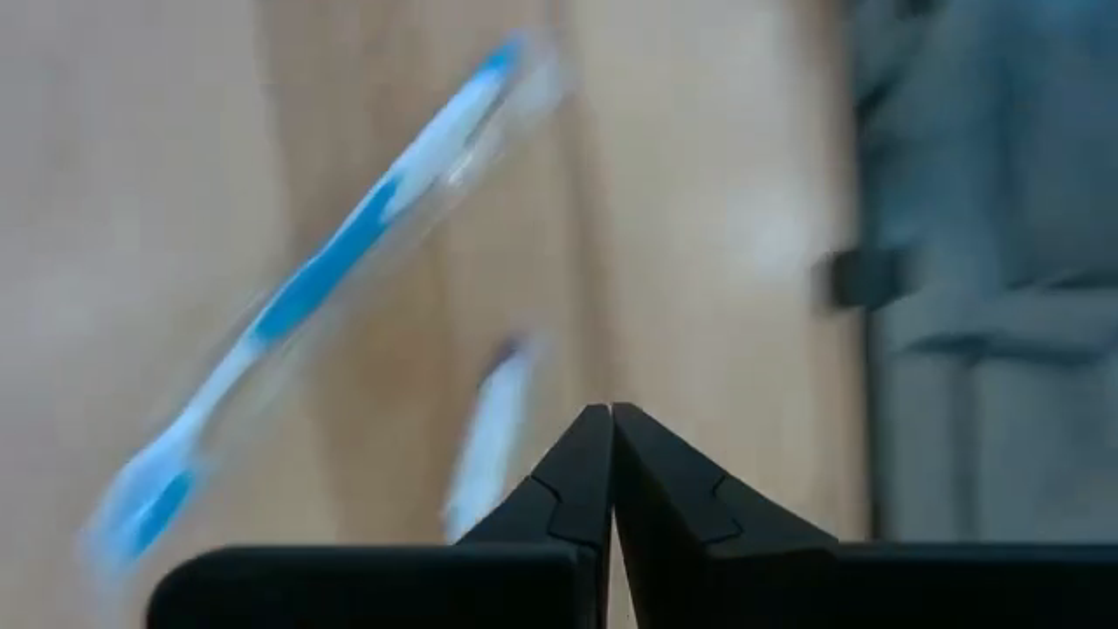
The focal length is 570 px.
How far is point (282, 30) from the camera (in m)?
0.161
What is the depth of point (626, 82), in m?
0.209
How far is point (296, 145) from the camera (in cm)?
16.4
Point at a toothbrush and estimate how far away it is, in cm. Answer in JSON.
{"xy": [149, 491], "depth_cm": 14.7}
